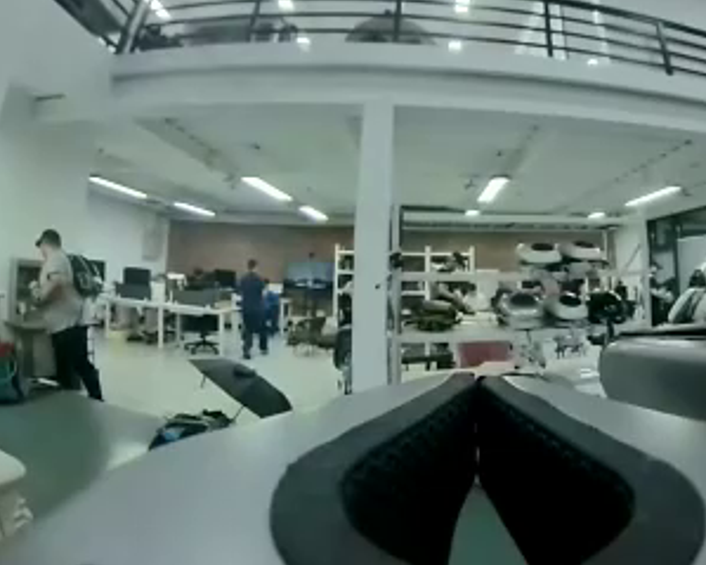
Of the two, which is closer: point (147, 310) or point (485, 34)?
point (485, 34)

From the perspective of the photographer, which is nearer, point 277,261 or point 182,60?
point 182,60

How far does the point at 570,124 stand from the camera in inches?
89.59

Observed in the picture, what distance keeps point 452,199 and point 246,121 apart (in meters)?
2.814

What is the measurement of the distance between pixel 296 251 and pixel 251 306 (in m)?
1.115

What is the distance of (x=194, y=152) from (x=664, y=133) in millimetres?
4772

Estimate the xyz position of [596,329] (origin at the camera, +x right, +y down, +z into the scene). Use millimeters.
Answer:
(1699, 422, 2204)

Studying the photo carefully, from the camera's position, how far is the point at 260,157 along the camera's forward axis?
405.9 centimetres

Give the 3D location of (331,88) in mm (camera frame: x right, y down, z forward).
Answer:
(-220, -1378, 2410)

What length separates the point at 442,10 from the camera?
98.52 inches

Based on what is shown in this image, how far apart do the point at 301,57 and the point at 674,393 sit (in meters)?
2.879

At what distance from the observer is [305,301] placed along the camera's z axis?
6.226 metres

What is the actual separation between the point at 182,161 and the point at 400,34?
2.917 metres

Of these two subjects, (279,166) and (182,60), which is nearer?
(182,60)

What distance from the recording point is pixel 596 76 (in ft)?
6.582

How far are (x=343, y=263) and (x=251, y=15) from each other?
3.924 m

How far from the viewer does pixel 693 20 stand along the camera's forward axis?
6.327 feet

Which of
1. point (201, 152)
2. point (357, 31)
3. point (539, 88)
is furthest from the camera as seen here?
point (201, 152)

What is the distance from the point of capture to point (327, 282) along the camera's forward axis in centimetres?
613.1

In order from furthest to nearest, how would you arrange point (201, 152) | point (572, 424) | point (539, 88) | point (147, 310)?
point (147, 310)
point (201, 152)
point (539, 88)
point (572, 424)

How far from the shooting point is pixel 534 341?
2.170 metres

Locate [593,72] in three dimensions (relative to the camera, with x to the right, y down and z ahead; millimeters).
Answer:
(1803, -1616, 2004)

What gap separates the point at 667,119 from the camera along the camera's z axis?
1.997m
